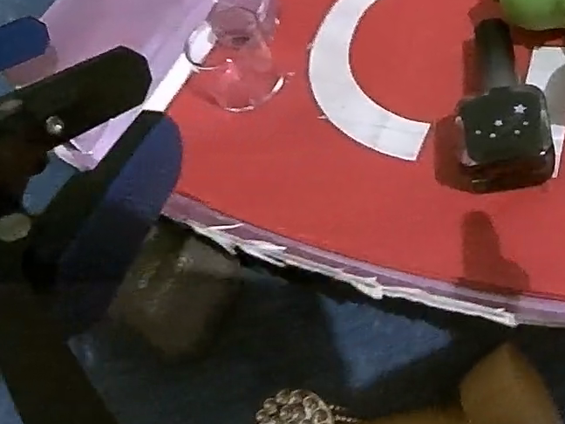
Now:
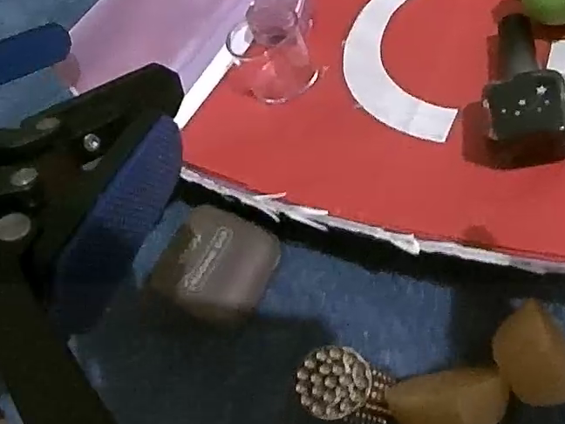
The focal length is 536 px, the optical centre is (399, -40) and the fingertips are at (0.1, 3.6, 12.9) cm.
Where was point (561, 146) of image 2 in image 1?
[539, 171]
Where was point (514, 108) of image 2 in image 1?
[490, 130]
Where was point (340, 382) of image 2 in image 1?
out of view
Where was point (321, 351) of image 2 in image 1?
[281, 394]
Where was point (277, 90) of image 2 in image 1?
[241, 97]
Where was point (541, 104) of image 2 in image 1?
[518, 125]
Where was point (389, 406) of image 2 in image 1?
out of view
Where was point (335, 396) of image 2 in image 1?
out of view
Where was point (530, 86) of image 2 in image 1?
[508, 104]
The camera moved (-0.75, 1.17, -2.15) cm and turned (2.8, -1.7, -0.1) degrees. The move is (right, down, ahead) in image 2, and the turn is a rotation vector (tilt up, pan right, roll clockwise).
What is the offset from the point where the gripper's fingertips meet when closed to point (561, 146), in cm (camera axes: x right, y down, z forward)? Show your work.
In image 1: (539, 171)
Lens distortion: large, but it has little effect on this depth
Without the rotation = (539, 171) rotated by (-2.8, 1.7, 0.1) degrees = (559, 204)
Disparity in y = 204 − 146 = 58 px
Pixels from centre = 204 − (-40) = 244 px
Depth = (focal length × move down − pixels from centre × move ahead) ÷ disparity = (536 × 1.17 − 244 × (-2.15)) ÷ 58 = (627.12 − (-524.6)) ÷ 58 = 1151.72 ÷ 58 = 19.9 cm
Right of the camera ≈ 6.5 cm
Down from the camera ≈ 7.4 cm
Offset = (right, down, depth) − fingertips = (6.5, 7.4, 19.9) − (0.1, 3.6, 12.9) = (6.4, 3.8, 7.0) cm
Between the fingers? no
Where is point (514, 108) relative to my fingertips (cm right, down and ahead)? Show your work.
In image 1: (490, 130)
Lens distortion: small
Without the rotation = (490, 130) rotated by (-2.8, 1.7, 0.1) degrees = (508, 161)
Disparity in y = 161 − 108 = 53 px
Pixels from centre = 161 − (-40) = 201 px
Depth = (focal length × move down − pixels from centre × move ahead) ÷ disparity = (536 × 1.17 − 201 × (-2.15)) ÷ 53 = (627.12 − (-432.15)) ÷ 53 = 1059.27 ÷ 53 = 20.0 cm
Right of the camera ≈ 4.5 cm
Down from the camera ≈ 5.8 cm
Offset = (right, down, depth) − fingertips = (4.5, 5.8, 20.0) − (0.1, 3.6, 12.9) = (4.4, 2.2, 7.1) cm
Between the fingers? no
